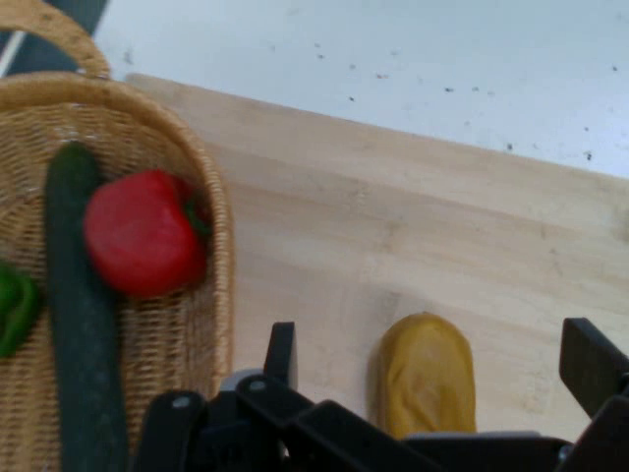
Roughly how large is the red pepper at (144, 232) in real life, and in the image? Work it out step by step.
Real span ≈ 7.1 cm
Endpoints: (124, 178), (167, 292)
Span in the image = √((167 − 124)² + (292 − 178)²) = 122 px
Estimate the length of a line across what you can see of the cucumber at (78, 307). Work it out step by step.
Real span ≈ 3.6 cm
Endpoints: (50, 310), (114, 305)
Span in the image = √((114 − 50)² + (310 − 305)²) = 64 px
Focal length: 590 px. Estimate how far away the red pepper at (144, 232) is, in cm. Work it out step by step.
Distance = focal length × real span / span in the image = 590 × 7.1 / 122 = 34.3 cm
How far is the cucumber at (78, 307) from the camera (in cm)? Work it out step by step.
Distance = focal length × real span / span in the image = 590 × 3.6 / 64 = 33.2 cm
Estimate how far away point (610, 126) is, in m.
0.411
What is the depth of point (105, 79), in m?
0.372
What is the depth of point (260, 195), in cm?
41.9
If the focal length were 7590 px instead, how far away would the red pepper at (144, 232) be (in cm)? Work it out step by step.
Distance = focal length × real span / span in the image = 7590 × 7.1 / 122 = 441.7 cm
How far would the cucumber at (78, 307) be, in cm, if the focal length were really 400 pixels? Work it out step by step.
Distance = focal length × real span / span in the image = 400 × 3.6 / 64 = 22.5 cm
